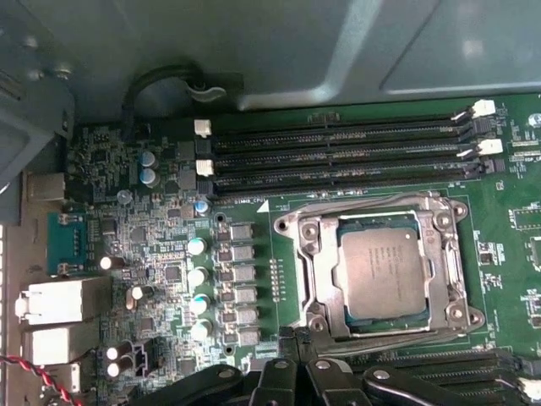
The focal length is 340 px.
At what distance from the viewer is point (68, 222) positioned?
6.69 inches

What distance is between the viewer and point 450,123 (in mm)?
179

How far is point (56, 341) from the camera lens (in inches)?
5.50

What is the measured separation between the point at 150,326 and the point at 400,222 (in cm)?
13.8

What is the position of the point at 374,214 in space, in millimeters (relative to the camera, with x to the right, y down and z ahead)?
(53, 4, 173)

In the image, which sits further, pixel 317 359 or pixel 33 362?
pixel 33 362

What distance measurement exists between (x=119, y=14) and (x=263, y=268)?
0.123m

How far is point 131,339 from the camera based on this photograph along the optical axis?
0.167 m

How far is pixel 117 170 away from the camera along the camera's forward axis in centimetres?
17.8

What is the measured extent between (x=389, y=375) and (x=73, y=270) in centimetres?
15.3

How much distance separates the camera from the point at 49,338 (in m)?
0.140

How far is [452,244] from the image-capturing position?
0.169 m

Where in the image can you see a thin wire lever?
(364,205)

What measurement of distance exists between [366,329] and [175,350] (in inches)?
3.78

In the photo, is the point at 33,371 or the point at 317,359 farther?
the point at 33,371

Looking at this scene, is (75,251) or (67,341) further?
(75,251)

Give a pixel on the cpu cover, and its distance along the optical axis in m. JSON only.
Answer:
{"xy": [317, 254], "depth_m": 0.167}

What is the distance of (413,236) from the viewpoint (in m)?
0.167

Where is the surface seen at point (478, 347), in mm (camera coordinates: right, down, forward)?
(106, 71, 168)
